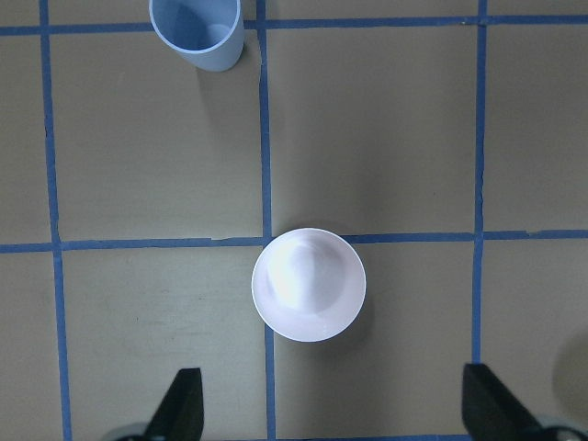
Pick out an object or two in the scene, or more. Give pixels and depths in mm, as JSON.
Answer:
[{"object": "pale pink round plastic bowl", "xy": [310, 286], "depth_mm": 488}]

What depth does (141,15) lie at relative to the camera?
46.1 centimetres

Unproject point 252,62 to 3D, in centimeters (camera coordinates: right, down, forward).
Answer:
(-5.4, -17.1, 46.7)

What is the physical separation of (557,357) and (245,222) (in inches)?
15.63

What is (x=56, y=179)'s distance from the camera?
0.479m

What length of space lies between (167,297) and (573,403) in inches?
19.49

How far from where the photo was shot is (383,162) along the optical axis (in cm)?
47.9

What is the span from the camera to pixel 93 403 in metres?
0.504

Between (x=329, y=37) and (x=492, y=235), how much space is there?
11.26 inches

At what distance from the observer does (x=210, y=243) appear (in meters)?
0.487

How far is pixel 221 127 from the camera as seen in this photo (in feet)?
1.555

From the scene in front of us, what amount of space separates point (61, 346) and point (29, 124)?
10.02 inches

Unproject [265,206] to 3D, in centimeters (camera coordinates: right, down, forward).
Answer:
(-4.0, -1.4, 48.4)

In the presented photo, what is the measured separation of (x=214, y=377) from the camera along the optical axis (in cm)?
50.0

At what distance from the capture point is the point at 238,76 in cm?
46.8

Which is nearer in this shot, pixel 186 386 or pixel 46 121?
pixel 186 386

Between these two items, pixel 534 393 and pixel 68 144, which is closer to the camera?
pixel 68 144

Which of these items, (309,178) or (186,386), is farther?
(309,178)
